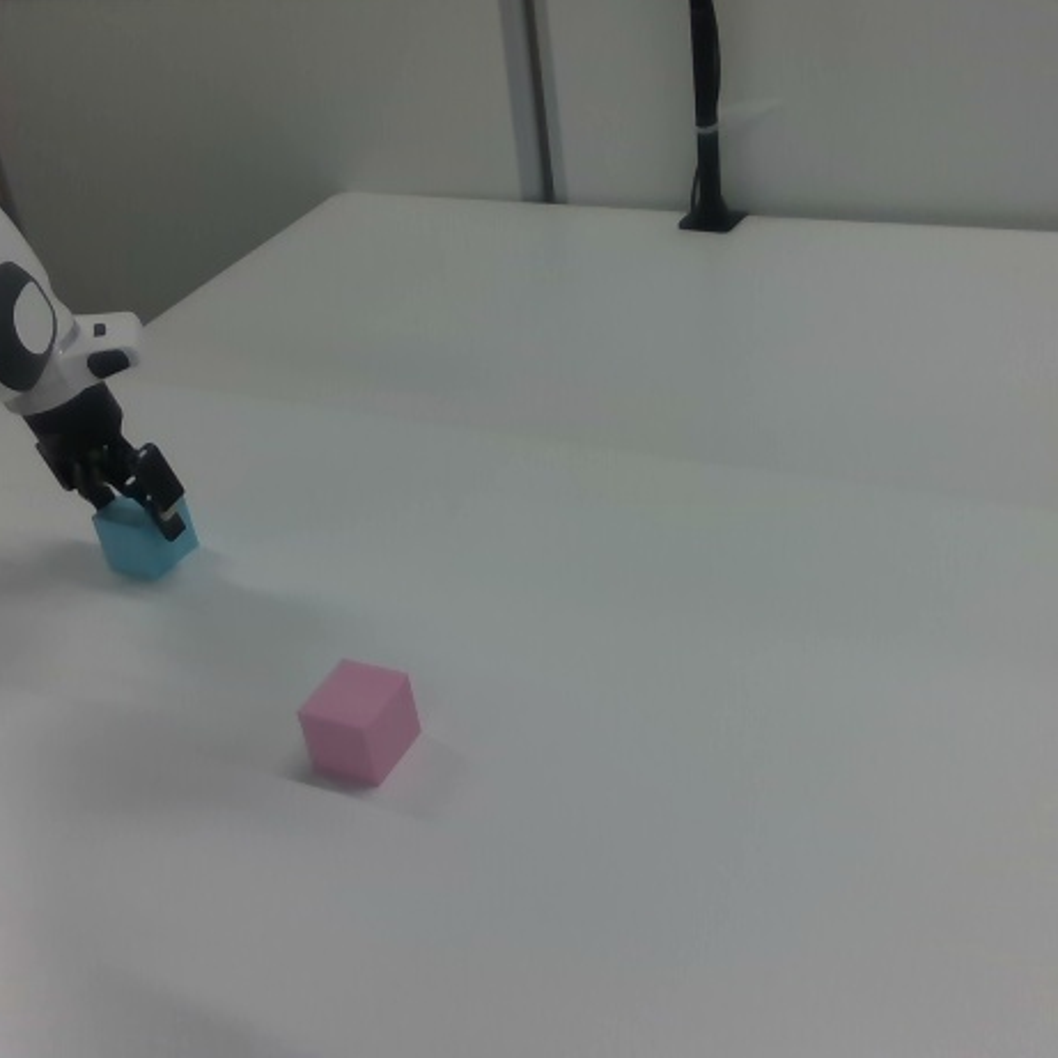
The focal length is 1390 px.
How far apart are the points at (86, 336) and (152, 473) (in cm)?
13.3
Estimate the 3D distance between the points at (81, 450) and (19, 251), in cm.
18.3
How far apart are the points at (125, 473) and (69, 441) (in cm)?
6.2
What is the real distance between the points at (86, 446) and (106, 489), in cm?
12.0
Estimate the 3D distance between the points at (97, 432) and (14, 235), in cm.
18.3
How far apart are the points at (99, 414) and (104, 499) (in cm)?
13.9
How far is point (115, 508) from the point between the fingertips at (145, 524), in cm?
4.2
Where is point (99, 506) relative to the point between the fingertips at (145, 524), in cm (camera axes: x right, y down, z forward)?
-4.5, -1.7, 0.4
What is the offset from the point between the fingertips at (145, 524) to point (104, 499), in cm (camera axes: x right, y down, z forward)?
-4.1, -2.4, 0.8
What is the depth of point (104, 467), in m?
1.24
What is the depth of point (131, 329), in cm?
119.2
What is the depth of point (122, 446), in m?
1.24
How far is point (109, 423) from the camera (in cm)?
122.0
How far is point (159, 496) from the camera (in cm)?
123.5
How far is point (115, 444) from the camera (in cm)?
122.9
